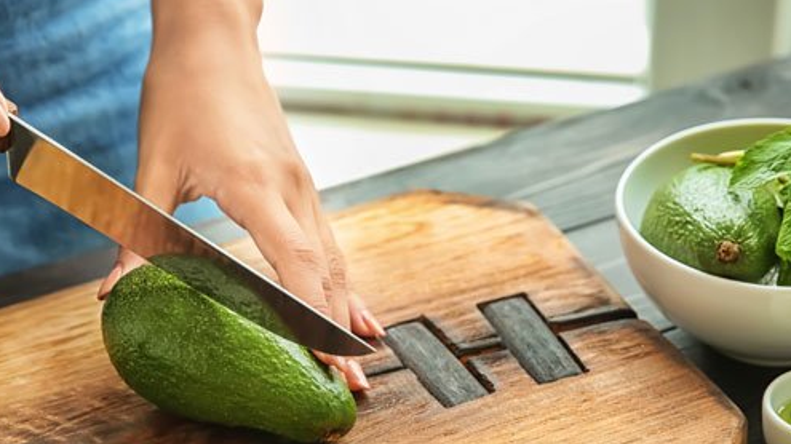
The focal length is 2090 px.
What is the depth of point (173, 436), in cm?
89.0
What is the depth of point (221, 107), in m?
0.942
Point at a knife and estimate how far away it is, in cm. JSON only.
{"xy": [85, 187], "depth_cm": 85.9}
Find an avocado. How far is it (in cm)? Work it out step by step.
Location: (218, 355)
Edges: (112, 294), (352, 425)
Apparent size = √((352 - 112)² + (425 - 294)²) = 273 px
Real size ≈ 11.3 cm
Distance from the camera = focal length × real size / apparent size = 2090 × 11.3 / 273 = 86.5 cm
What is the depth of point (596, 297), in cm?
95.5
